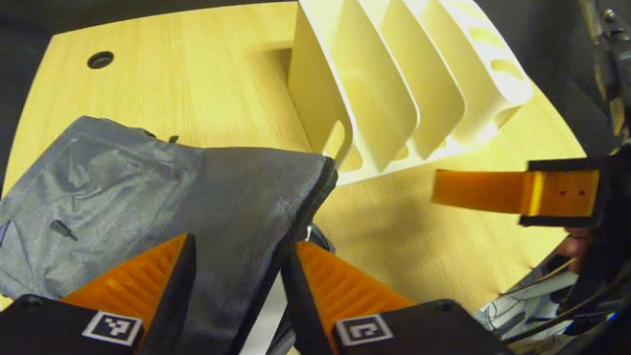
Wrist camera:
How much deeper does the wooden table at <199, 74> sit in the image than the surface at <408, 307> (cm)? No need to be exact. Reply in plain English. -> By about 13 cm.
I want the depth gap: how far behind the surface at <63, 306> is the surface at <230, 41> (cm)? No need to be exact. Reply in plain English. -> About 18 cm.
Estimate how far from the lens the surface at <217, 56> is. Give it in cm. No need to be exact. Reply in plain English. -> Estimated at 23 cm.
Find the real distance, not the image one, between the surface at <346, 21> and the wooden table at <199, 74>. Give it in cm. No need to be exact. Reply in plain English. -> They're about 12 cm apart.
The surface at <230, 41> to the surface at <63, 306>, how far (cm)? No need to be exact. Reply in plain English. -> I'd say 26 cm.
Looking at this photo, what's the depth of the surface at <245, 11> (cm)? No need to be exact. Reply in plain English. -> That's 26 cm.
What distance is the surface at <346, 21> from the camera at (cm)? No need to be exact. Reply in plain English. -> The surface at <346, 21> sits about 19 cm away.
